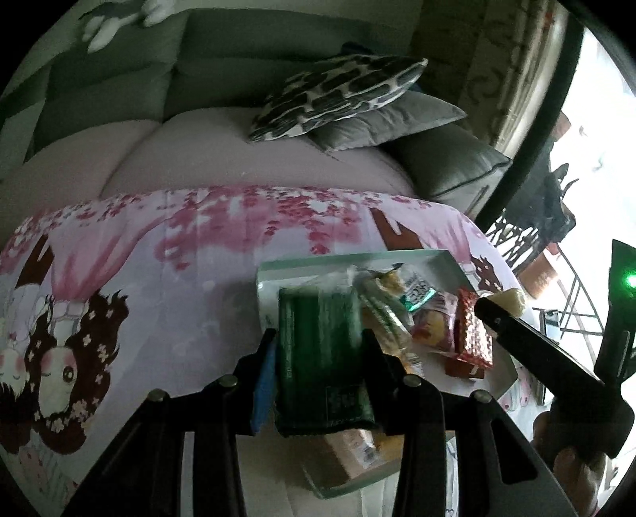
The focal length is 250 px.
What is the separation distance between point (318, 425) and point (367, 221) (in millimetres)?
338

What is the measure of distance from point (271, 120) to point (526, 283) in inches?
56.90

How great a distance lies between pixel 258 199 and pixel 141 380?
0.956ft

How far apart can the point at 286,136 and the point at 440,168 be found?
369 mm

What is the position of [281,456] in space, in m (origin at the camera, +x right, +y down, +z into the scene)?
(-0.030, 0.153, 0.161)

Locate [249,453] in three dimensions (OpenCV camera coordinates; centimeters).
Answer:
(-5.6, 14.9, 15.7)

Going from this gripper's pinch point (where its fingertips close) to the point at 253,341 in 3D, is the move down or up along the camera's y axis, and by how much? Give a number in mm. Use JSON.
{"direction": "down", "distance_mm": 30}

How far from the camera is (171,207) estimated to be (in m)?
0.31

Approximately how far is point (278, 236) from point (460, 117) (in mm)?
578

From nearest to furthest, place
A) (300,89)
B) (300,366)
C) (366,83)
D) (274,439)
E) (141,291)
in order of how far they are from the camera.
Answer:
(300,366) < (274,439) < (141,291) < (366,83) < (300,89)

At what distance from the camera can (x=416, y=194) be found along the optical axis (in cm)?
52.7

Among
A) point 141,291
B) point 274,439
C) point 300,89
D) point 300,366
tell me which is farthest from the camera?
point 300,89

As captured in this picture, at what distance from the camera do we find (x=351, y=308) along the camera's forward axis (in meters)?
0.11

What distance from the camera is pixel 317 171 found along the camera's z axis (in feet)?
1.47

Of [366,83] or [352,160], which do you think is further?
[352,160]

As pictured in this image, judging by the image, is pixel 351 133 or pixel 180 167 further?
pixel 351 133

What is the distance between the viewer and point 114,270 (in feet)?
0.74

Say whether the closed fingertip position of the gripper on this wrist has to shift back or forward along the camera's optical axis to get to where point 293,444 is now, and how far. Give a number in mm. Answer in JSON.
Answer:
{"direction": "forward", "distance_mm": 40}

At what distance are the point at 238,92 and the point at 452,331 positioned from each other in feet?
3.03

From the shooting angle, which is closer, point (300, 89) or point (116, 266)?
point (116, 266)

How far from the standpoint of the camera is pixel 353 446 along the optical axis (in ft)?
0.47

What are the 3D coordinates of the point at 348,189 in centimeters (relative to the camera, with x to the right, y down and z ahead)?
(6.0, -15.9, 44.2)

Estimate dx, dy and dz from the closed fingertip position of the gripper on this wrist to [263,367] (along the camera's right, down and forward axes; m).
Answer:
(-0.019, 0.000, -0.047)

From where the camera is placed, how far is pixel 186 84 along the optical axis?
0.58 metres

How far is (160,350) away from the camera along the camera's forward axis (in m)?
0.19

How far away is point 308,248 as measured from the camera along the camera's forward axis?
31.2cm

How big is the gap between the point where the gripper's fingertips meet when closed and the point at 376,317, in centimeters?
9.6
